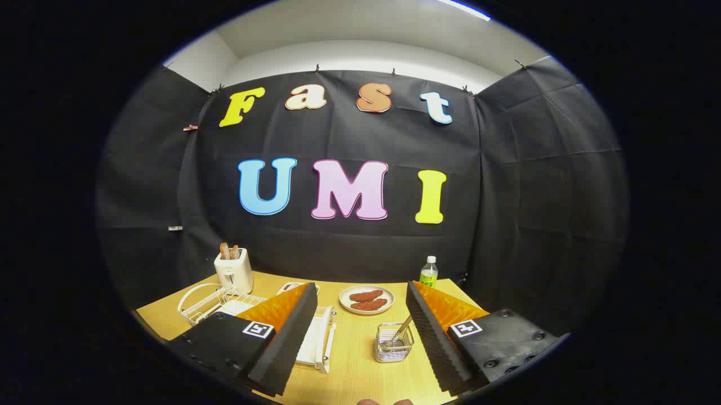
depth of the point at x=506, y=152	74.6 centimetres
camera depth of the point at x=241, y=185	76.8 centimetres
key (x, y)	not in view
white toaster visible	yes
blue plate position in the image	can't see any blue plate
